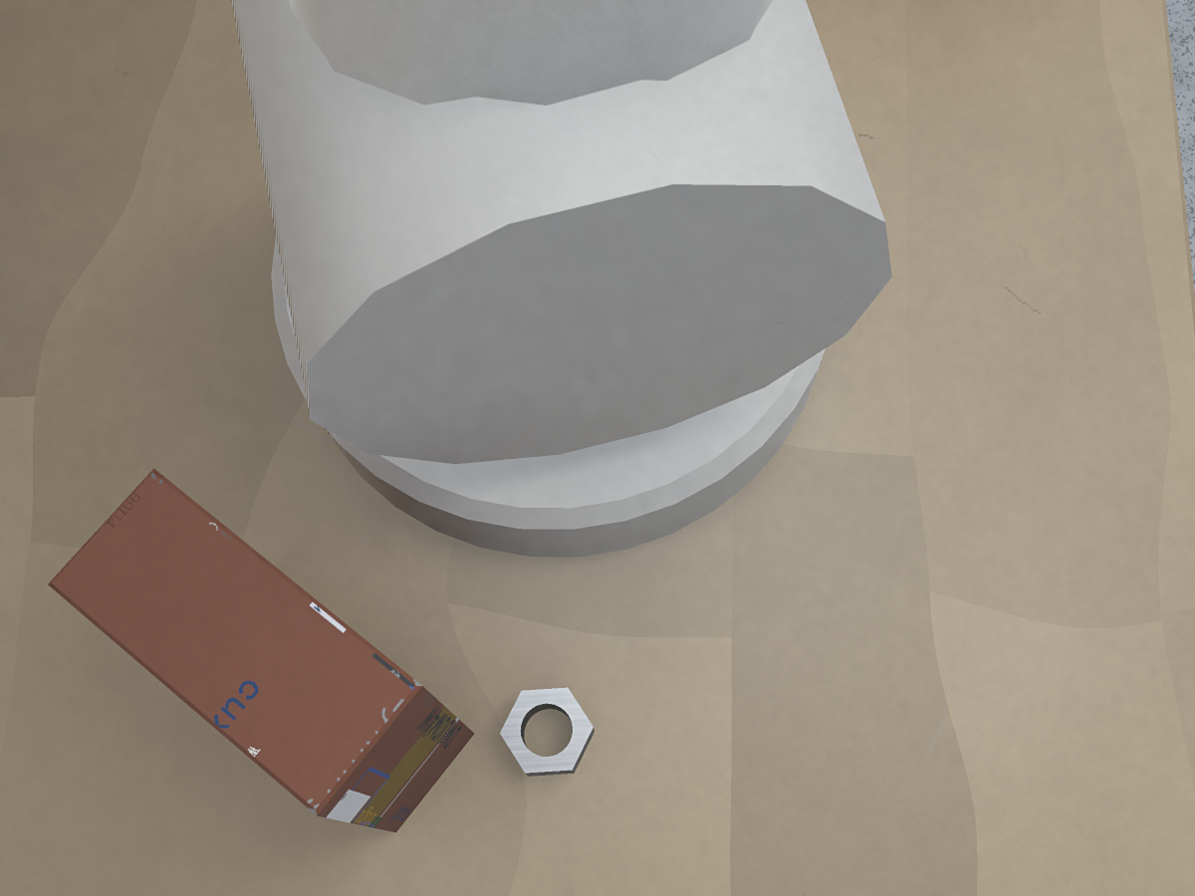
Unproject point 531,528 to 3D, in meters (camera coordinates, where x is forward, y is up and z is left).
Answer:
(0.303, -0.019, 0.015)

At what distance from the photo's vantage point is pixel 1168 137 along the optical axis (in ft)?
1.20

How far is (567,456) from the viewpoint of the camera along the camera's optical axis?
0.997ft

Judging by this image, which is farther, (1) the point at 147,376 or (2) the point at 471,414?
(1) the point at 147,376

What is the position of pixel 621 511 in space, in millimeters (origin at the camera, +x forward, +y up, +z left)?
(301, -15, -6)

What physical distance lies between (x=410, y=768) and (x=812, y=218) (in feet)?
0.48

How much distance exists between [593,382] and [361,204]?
0.221 ft

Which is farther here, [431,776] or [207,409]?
[207,409]

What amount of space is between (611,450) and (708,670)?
62mm

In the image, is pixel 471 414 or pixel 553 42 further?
pixel 471 414

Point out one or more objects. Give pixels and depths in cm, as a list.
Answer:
- box (262,659): 24.3 cm

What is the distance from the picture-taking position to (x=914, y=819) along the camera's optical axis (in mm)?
309

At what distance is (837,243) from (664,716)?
14.3 centimetres

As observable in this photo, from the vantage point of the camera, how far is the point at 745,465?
1.023 ft

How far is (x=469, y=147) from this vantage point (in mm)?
191

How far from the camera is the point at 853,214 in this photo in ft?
0.69

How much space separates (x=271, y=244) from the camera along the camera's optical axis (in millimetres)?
363

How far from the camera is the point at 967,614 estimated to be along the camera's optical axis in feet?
1.06
